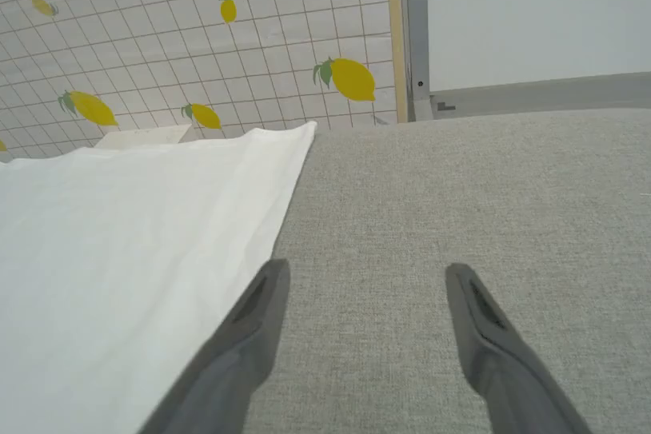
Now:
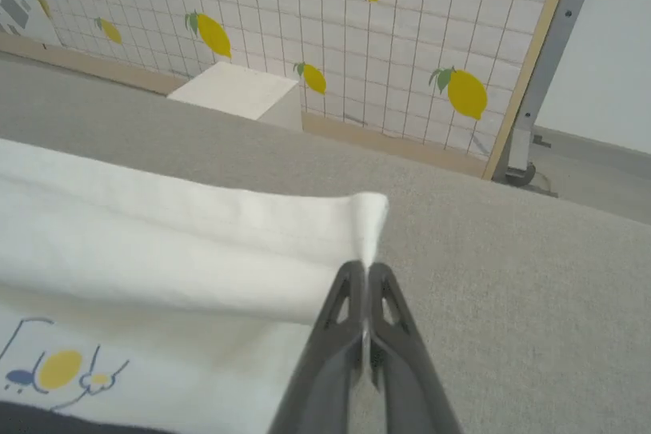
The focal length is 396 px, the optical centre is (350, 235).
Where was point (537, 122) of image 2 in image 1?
[432, 88]
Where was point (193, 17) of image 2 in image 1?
[67, 97]
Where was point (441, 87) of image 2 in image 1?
[327, 81]
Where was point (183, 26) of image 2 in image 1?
[60, 110]
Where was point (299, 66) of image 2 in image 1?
[186, 109]
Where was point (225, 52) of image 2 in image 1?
[110, 121]
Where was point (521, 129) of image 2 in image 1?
[420, 99]
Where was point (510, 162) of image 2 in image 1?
hidden
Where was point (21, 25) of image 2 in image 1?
out of view
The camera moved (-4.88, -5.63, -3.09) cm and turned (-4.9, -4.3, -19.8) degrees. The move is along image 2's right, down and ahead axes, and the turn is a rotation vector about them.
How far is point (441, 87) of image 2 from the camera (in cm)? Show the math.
Match in image 1: (327, 81)
Lens distortion: small
With the camera's turn undone = (327, 81) rotated by (4.9, 4.3, 19.8) degrees = (418, 47)
Disparity in y = 47 - 87 = -40 px
Pixels from centre = 47 - 235 = -188 px
Depth = (focal length * move down - pixels from centre * move ahead) / disparity = (396 * (-5.63) - (-188) * (-3.09)) / (-40) = (-2229.48 - 580.92) / (-40) = -2810.4 / (-40) = 70.3 cm
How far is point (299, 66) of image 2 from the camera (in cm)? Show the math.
Match in image 1: (186, 109)
Lens distortion: small
With the camera's turn undone = (186, 109) rotated by (4.9, 4.3, 19.8) degrees = (272, 30)
Disparity in y = 30 - 66 = -36 px
Pixels from centre = 30 - 235 = -205 px
Depth = (focal length * move down - pixels from centre * move ahead) / disparity = (396 * (-5.63) - (-205) * (-3.09)) / (-36) = (-2229.48 - 633.45) / (-36) = -2862.93 / (-36) = 79.5 cm
